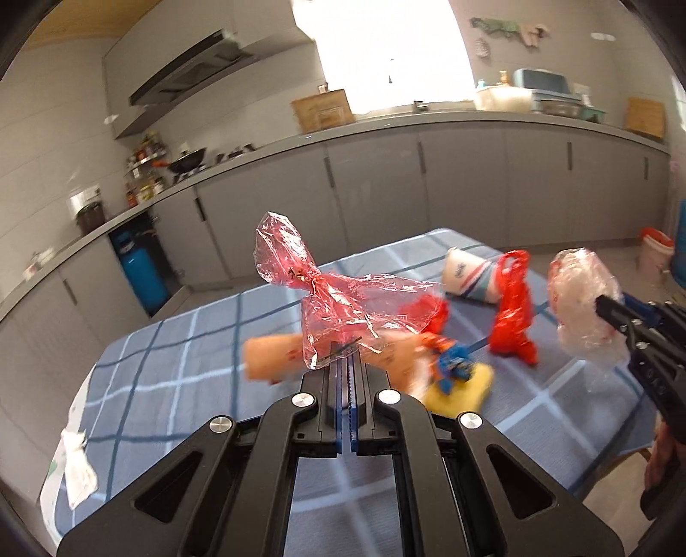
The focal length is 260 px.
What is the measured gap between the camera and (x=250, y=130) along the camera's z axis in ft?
5.274

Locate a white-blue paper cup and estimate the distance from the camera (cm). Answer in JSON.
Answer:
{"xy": [469, 274], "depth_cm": 32.2}

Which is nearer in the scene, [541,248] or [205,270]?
[541,248]

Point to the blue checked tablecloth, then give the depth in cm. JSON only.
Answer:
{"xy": [171, 351], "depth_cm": 40.3}

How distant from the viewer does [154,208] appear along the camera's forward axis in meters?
1.439

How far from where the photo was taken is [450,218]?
1.188 m

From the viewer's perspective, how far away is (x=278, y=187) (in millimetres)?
1259

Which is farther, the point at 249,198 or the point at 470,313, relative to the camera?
the point at 249,198

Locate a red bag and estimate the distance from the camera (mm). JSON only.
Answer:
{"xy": [512, 312], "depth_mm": 247}

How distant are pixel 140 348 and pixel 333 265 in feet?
1.455

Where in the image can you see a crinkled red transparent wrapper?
(330, 295)

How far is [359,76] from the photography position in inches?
51.54

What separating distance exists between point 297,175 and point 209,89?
126.5 cm

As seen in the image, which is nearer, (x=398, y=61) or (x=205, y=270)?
(x=398, y=61)

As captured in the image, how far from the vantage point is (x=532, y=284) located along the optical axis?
338mm

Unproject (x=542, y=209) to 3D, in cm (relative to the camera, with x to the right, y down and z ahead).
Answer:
(104.3, -37.2, 103.6)

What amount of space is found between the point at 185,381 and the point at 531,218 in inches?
59.47

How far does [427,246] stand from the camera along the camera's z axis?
517mm

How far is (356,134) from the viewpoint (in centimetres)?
105.7

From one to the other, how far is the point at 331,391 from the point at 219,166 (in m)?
1.471

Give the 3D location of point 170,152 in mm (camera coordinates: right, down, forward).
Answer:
(-1484, -1126, 1768)
